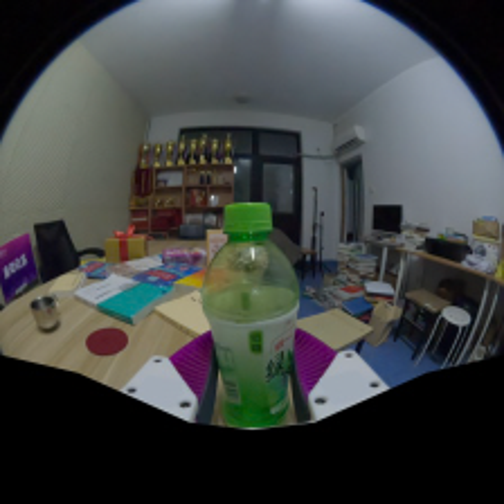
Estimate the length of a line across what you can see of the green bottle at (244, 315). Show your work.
Physical span ~ 4.7 cm
Edge pixels: (205, 315), (295, 315)
Span in pixels = 295 - 205 = 90 px
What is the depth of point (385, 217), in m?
2.093
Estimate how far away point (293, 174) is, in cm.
334.6
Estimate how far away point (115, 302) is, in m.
0.360
